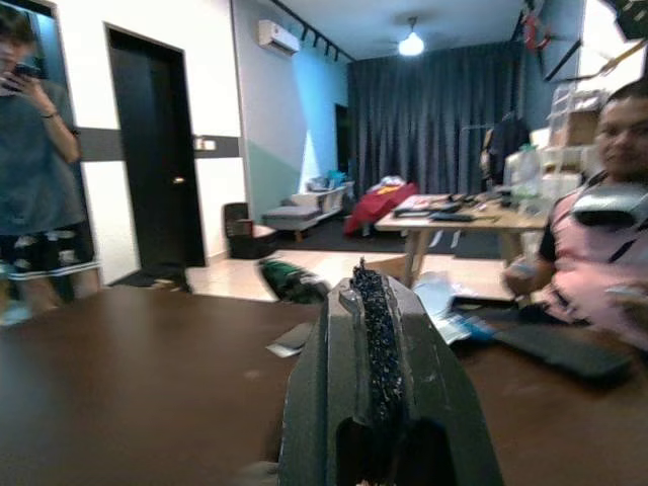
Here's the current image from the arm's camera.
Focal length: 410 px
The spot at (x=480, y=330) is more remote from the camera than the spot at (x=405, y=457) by 0.511 m.
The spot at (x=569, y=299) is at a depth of 0.944 m.
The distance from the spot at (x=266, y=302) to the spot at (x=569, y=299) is 0.694 m.
